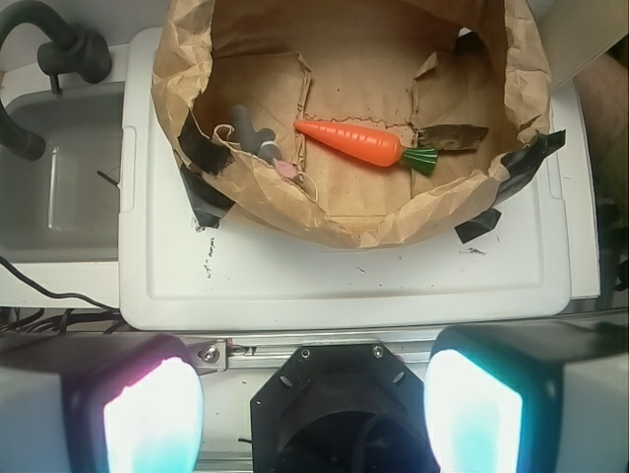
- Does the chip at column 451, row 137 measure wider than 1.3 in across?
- no
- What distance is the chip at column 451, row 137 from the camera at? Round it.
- 11 in.
